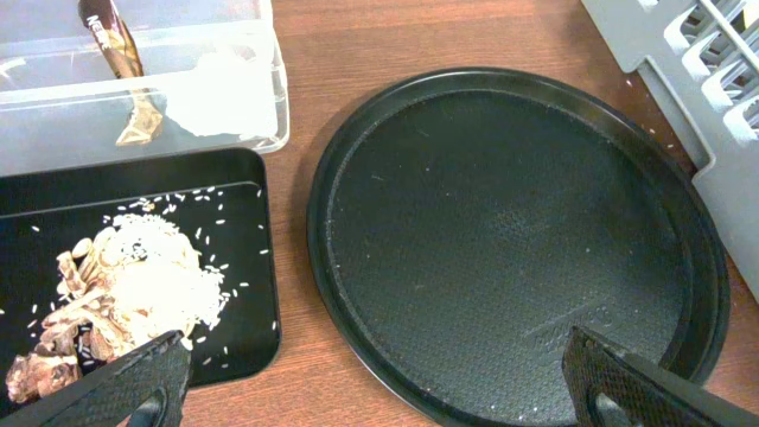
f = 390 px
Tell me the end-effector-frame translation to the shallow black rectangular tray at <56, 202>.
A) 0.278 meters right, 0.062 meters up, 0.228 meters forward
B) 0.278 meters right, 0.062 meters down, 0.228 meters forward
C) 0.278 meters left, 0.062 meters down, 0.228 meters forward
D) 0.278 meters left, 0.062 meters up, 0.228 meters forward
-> C
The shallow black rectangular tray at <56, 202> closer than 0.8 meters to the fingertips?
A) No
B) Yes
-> B
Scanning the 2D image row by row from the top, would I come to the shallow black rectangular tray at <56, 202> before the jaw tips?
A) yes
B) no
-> A
